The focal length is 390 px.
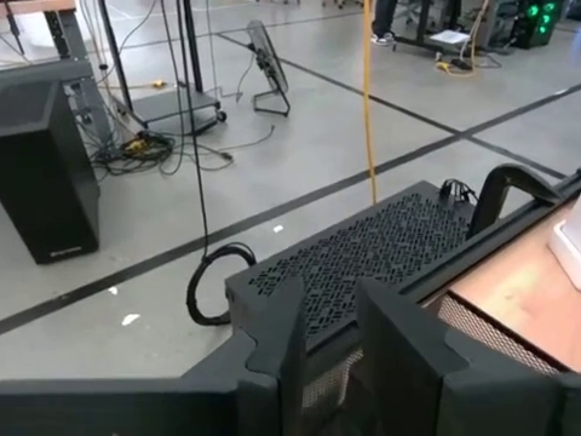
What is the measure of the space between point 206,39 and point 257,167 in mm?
2552

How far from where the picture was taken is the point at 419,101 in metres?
2.998

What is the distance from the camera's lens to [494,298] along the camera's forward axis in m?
0.338

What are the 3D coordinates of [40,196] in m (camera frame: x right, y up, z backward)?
(-0.918, 0.078, -1.430)

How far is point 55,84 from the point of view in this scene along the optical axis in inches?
64.67

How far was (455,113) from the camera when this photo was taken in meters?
2.801

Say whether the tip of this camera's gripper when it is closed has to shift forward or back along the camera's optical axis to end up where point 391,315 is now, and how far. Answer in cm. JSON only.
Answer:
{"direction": "back", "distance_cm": 3.0}

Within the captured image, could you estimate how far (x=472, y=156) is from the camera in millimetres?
2295

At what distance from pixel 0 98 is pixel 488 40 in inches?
161.23

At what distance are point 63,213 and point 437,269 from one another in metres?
1.539

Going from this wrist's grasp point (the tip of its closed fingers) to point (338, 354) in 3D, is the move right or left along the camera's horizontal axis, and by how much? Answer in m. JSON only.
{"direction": "right", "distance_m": 0.023}

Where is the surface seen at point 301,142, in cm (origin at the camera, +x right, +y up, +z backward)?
(7.2, 47.1, -245.2)

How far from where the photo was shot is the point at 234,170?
7.167ft

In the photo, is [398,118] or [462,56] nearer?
[398,118]

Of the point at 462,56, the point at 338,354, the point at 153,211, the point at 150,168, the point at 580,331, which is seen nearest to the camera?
the point at 338,354

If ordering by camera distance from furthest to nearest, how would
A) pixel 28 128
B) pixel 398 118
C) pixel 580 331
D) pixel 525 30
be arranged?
pixel 525 30, pixel 398 118, pixel 28 128, pixel 580 331

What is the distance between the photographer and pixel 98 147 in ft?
7.430

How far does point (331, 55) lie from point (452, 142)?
1.995 meters

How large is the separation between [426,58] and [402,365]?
4283 millimetres

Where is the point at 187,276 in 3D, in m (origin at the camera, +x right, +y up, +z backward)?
(-0.403, -0.229, -1.525)

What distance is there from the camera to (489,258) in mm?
377

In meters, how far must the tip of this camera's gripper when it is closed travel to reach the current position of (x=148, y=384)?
0.078

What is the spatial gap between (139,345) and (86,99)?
1.560 meters

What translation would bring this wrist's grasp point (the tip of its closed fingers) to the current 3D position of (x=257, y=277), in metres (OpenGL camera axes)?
(-0.073, -0.092, -0.626)

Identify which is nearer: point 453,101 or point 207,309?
point 207,309

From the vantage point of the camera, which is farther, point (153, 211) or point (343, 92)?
point (343, 92)

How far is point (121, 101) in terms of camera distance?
2.643 m
